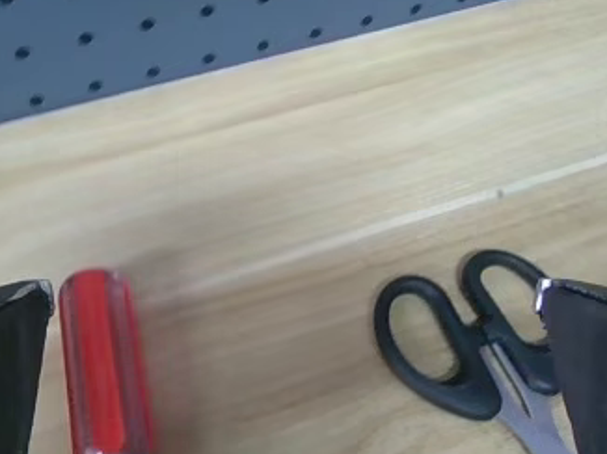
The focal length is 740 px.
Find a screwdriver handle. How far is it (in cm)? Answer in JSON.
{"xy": [107, 406], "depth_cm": 19.3}
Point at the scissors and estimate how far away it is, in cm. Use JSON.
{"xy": [464, 343], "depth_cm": 22.9}
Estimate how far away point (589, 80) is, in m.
0.31
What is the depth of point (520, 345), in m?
0.23
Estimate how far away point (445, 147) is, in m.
0.29
